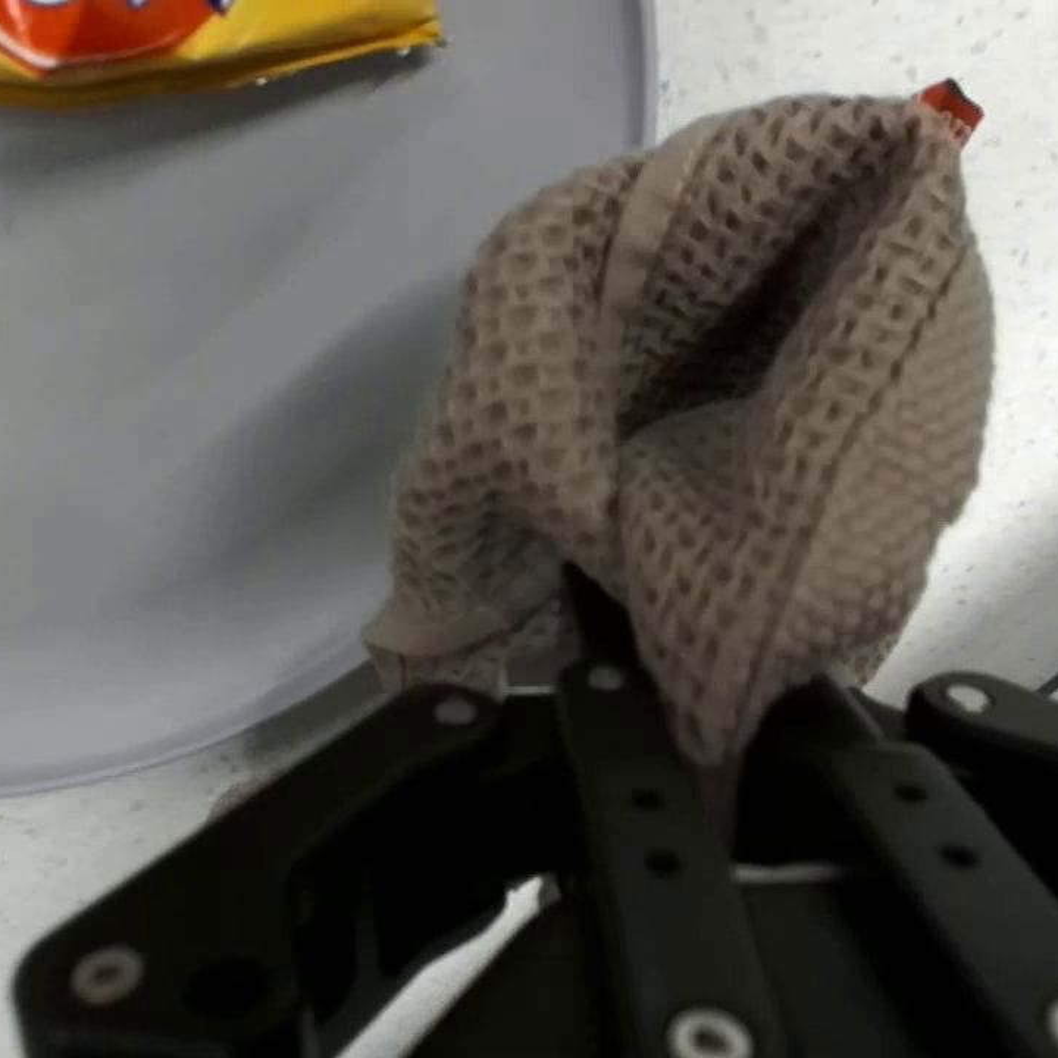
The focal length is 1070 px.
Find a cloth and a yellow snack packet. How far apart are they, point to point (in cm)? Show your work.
Cloth: pixel (703, 431), depth: about 13.7 cm
Yellow snack packet: pixel (37, 53), depth: about 15.1 cm
Gap across the image: about 10.5 cm
Depth gap = 15.1 - 13.7 = 1.4 cm
Distance = sqrt(gap across the image^2 + depth gap^2) = sqrt(10.5^2 + 1.4^2) = 10.6 cm
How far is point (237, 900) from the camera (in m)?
0.09
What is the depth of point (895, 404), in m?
0.12
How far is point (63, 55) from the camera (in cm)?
15.2
